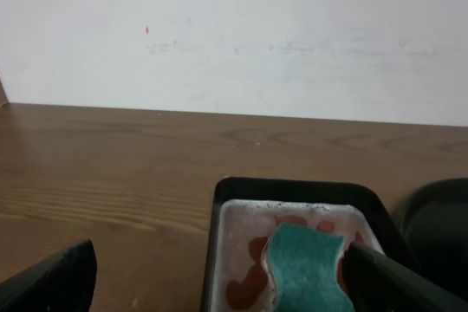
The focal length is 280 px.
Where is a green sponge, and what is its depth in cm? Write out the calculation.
Pixel: (303, 250)
Endpoints: (272, 273), (335, 265)
Size in pixels = √((335 - 272)² + (273 - 265)²) = 64 px
Real size ≈ 5.7 cm
Distance from the camera = focal length · real size / size in pixels = 280 · 5.7 / 64 = 24.9 cm
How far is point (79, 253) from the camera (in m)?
0.085
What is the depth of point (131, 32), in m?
0.528
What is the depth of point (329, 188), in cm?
33.4
